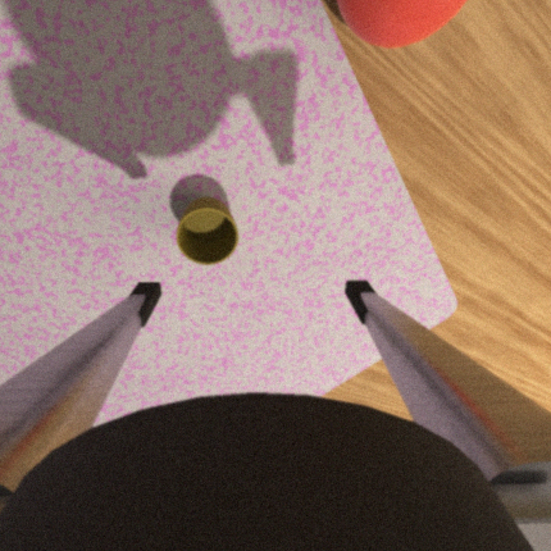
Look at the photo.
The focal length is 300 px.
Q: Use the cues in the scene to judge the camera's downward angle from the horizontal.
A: 57°.
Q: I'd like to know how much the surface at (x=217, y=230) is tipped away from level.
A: 1°.
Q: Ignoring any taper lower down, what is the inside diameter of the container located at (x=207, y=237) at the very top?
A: 1.4 inches.
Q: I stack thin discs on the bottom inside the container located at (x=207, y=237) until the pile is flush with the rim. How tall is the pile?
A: 1.1 inches.
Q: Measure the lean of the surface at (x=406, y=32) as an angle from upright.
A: 25°.
